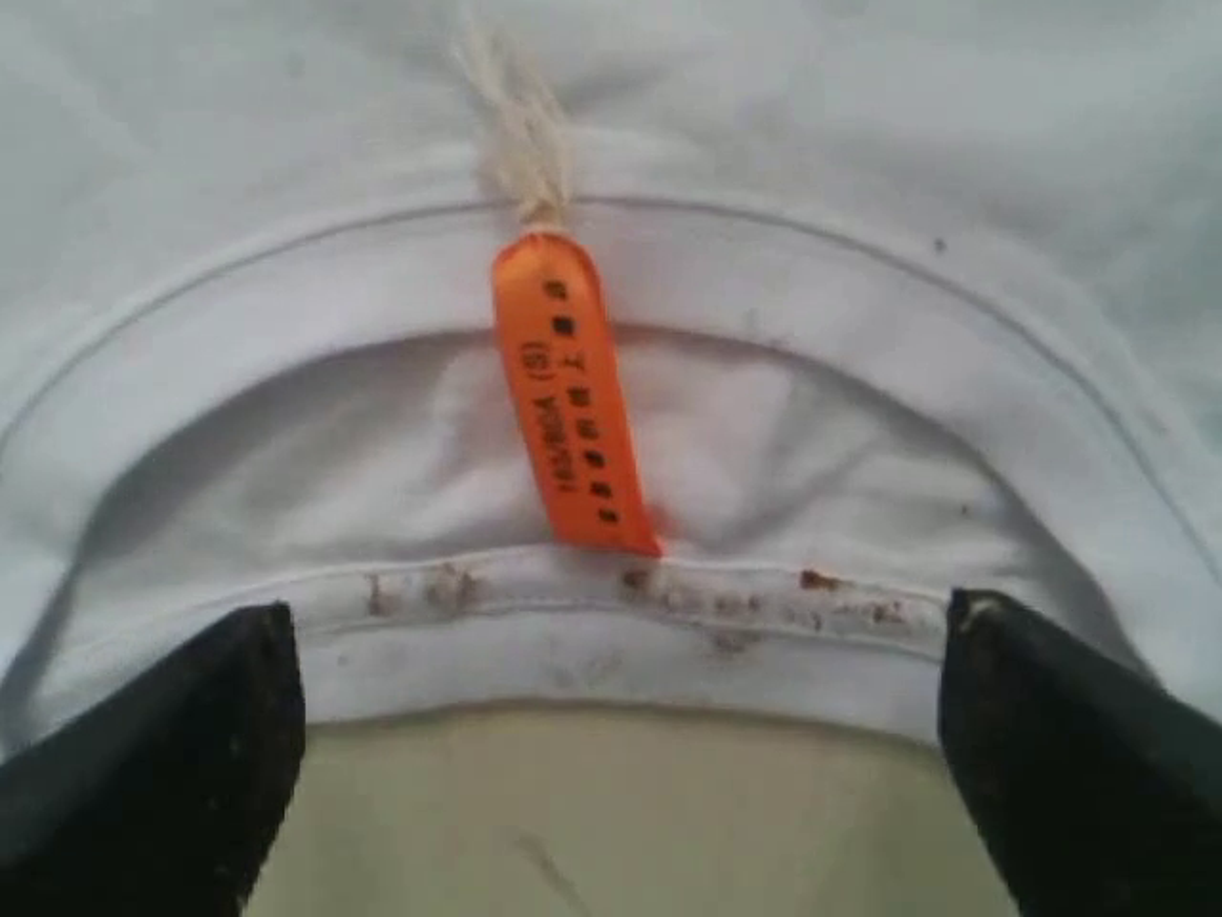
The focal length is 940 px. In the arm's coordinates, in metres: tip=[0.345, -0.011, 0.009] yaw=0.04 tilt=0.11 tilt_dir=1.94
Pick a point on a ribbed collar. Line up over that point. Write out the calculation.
Ribbed collar: pixel (631, 619)
Spot straight below the gripper: (622, 598)
Offset right in the picture ≈ 0.001 m
Offset up in the picture ≈ -0.004 m
Picture right, in the arm's axes = (cos(yaw), sin(yaw)) = (cos(0.04), sin(0.04)) = (0.999, 0.040)
Picture up, in the arm's axes = (-sin(yaw), cos(yaw)) = (-0.040, 0.999)
Move = offset right × picture right + offset up × picture up = 0.001 × (0.999, 0.040) + (-0.004) × (-0.040, 0.999) = (0.001, -0.004) m
Goal = tip + move = (0.345, -0.011) + (0.001, -0.004) = (0.346, -0.015) m
Length of the move = √(0.001² + (-0.004)²) = 0.004 m
Lined up already (within 0.02 m)? 0.004 < 0.02, so yes
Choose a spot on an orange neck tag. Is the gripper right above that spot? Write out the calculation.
Orange neck tag: pixel (568, 396)
Spot straight below the gripper: (622, 598)
Offset right in the picture ≈ -0.008 m
Offset up in the picture ≈ 0.033 m
Picture right, in the arm's axes = (cos(yaw), sin(yaw)) = (cos(0.04), sin(0.04)) = (0.999, 0.040)
Picture up, in the arm's axes = (-sin(yaw), cos(yaw)) = (-0.040, 0.999)
Move = offset right × picture right + offset up × picture up = -0.008 × (0.999, 0.040) + 0.033 × (-0.040, 0.999) = (-0.009, 0.033) m
Goal = tip + move = (0.345, -0.011) + (-0.009, 0.033) = (0.336, 0.022) m
Length of the move = √((-0.009)² + 0.033²) = 0.034 m
Lined up (within 0.02 m)? 0.034 ≥ 0.02, so no
